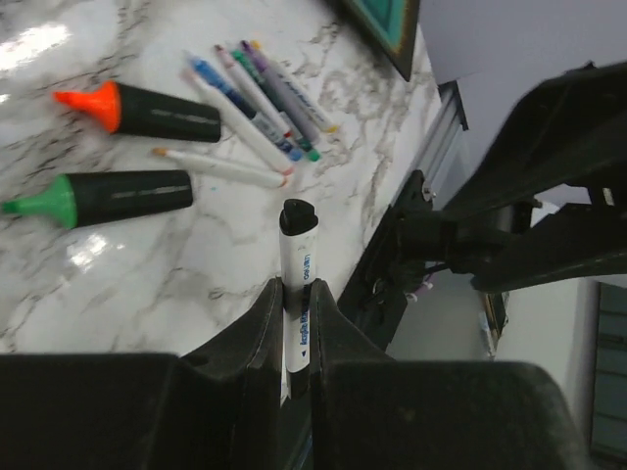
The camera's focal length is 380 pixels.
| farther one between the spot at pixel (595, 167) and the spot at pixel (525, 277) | spot at pixel (525, 277) |
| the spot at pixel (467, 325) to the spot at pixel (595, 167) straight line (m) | 0.630 |
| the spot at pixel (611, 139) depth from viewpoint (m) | 0.141 |
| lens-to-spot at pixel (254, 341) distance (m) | 0.087 |
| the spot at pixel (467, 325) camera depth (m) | 0.721 |
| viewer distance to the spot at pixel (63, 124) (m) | 0.195 |
